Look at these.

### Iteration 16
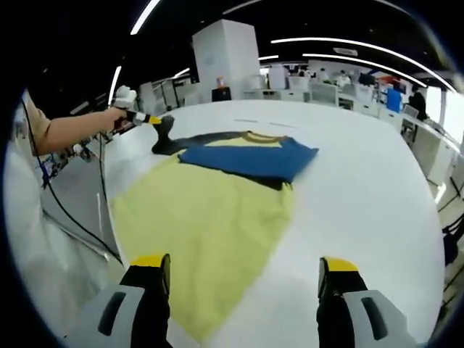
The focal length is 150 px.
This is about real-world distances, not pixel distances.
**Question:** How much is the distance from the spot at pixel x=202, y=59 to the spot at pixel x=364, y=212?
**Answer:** 363.3 cm.

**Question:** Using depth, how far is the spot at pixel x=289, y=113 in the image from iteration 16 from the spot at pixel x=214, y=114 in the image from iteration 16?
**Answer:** 41.2 cm.

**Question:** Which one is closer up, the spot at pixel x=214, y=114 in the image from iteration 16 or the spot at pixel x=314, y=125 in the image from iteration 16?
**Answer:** The spot at pixel x=314, y=125 in the image from iteration 16.


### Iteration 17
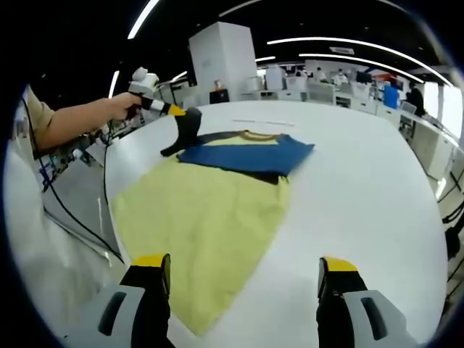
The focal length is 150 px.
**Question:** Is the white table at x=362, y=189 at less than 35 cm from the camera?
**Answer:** Yes.

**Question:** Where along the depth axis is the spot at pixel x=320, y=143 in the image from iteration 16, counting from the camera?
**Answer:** 34.2 cm.

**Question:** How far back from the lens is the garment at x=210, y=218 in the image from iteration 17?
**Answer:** 19.8 cm.

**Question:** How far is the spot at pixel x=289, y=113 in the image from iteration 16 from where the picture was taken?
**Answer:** 63.8 cm.

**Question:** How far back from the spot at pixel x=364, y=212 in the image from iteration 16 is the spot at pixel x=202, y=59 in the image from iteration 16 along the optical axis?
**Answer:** 223.2 cm.

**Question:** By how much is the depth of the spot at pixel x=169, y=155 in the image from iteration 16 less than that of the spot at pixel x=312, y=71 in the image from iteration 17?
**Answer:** 387.9 cm.

